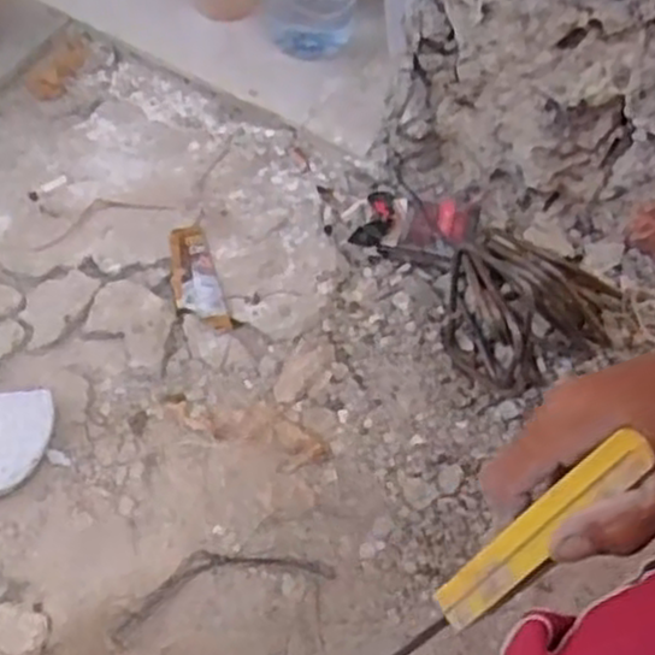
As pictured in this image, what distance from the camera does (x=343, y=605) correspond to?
2.100ft

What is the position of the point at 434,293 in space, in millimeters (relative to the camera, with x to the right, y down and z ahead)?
(85, -27, 742)

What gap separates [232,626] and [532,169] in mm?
408

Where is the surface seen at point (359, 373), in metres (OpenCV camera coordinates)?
(0.024, 0.035, 0.710)

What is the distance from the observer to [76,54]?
0.872 meters

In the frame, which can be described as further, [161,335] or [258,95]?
[258,95]

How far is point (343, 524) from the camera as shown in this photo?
0.665 m

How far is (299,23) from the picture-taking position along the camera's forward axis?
0.870 metres

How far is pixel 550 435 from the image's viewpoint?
406 millimetres

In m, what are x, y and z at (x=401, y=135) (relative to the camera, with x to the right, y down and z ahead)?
(0.062, -0.160, 0.773)

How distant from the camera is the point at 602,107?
2.208ft

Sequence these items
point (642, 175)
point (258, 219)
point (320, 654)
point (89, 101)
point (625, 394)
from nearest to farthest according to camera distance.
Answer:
1. point (625, 394)
2. point (320, 654)
3. point (642, 175)
4. point (258, 219)
5. point (89, 101)

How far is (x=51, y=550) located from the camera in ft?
2.177

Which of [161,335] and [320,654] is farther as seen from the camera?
[161,335]

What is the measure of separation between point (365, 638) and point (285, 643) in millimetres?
54

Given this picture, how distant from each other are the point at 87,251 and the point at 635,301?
1.451 feet

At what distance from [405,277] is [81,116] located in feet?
1.118

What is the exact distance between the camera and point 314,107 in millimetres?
821

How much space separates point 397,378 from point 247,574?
7.18 inches

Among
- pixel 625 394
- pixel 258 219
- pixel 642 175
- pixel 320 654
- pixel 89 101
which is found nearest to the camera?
pixel 625 394

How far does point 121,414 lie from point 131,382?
0.090ft

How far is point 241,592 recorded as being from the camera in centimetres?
64.9

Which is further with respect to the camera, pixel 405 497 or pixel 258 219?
pixel 258 219
